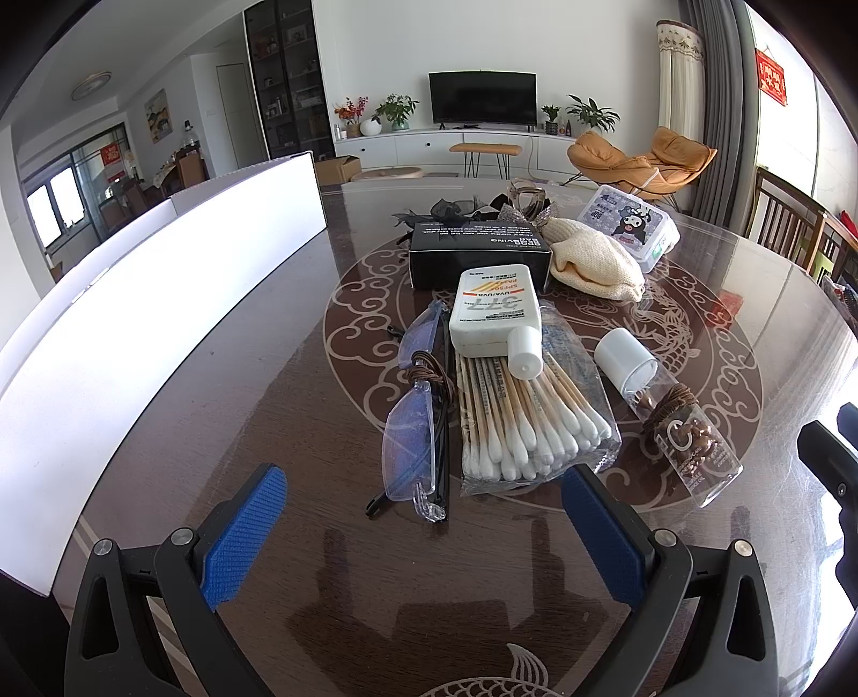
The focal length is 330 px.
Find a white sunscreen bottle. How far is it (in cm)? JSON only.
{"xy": [496, 317], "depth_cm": 17.0}
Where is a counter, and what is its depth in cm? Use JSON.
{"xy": [226, 408], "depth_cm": 18.1}
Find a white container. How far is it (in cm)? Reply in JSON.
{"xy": [161, 301], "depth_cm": 18.4}
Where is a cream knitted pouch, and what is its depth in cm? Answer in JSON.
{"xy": [596, 263], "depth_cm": 20.0}
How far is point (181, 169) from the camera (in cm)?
261.3
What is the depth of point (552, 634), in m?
0.088
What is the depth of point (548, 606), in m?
0.097
